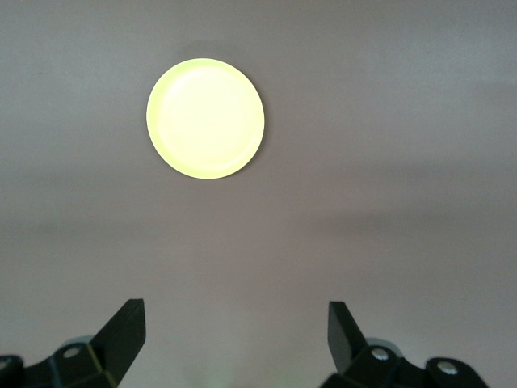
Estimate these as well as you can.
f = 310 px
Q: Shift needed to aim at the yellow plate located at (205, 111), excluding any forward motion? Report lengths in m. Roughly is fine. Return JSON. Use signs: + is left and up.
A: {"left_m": 0.07, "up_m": 0.15}
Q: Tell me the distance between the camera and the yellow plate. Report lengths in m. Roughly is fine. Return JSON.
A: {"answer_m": 0.50}
